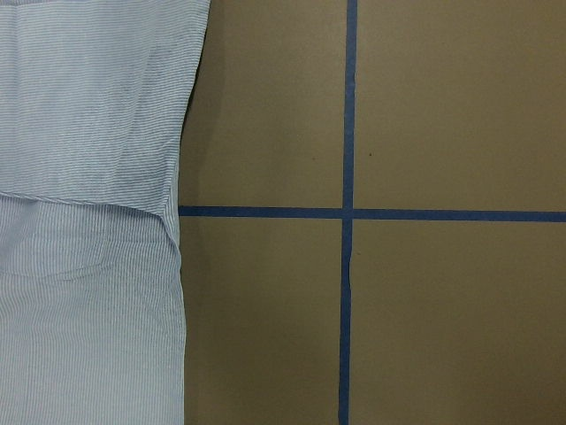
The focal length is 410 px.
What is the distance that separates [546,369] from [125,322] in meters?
0.402

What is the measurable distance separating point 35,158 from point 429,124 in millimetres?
373

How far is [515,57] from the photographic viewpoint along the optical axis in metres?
0.399

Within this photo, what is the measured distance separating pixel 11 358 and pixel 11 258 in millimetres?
95

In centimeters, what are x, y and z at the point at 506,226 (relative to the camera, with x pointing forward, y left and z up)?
(39.3, -21.4, -1.4)

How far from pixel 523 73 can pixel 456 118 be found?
0.080 meters

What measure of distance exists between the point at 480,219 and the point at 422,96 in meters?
0.130

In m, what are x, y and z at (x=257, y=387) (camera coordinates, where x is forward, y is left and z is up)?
(0.383, 0.025, -0.165)

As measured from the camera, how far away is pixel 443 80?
0.397 m

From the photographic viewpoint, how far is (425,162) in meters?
0.394

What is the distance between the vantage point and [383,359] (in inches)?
15.22

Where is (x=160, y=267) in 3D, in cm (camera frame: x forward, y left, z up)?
(38.2, 11.5, -5.3)

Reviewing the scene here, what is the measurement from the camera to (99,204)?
373mm

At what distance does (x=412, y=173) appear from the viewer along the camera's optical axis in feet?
1.291

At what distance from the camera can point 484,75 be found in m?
0.398

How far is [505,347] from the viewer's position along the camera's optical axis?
38.9 centimetres

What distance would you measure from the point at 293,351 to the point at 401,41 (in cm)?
31.5

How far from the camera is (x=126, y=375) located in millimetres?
379
